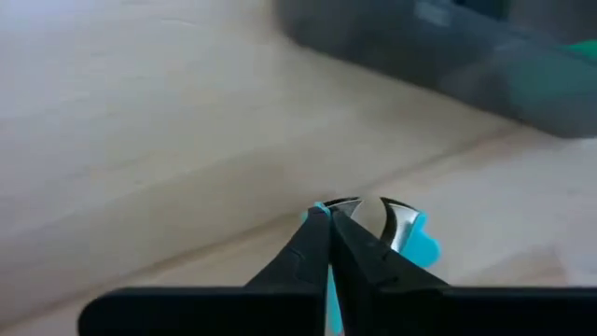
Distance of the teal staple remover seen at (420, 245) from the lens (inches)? 5.1 in.
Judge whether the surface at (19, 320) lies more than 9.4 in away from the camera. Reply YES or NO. NO.
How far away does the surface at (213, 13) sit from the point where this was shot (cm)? 12.6 cm.
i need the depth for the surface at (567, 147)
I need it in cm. 14.9 cm.
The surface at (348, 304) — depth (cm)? 7.9 cm.
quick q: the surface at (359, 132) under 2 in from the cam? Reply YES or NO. NO.
